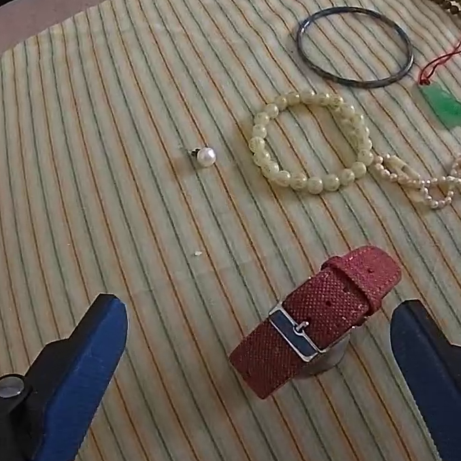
Query: If I'm facing the camera, should I look to my left or right of the red woven watch to find the green pendant? Format: JSON
Result: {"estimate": "left"}
Query: If the rule is 'grab the green pendant unless it is farther from the camera than the red woven watch', should the green pendant be grabbed? Format: JSON
Result: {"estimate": "no"}
Query: Along the camera's left-right direction, which way would the red woven watch have to move to get farther from the green pendant: right or left? Format: JSON
Result: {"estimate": "left"}
Query: If a ripple spread out evenly in all directions from the camera, which object would it pass first, the red woven watch or the green pendant? Format: JSON
Result: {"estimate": "the red woven watch"}
